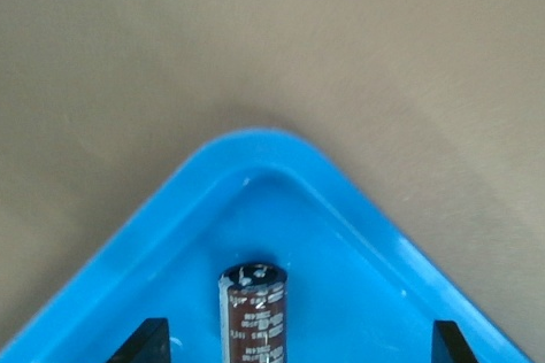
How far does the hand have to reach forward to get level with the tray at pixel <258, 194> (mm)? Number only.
39
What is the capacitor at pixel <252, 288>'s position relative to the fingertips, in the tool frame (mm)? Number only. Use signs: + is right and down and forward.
-20, -16, 15
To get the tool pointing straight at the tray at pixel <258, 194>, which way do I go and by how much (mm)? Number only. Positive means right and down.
-21, -51
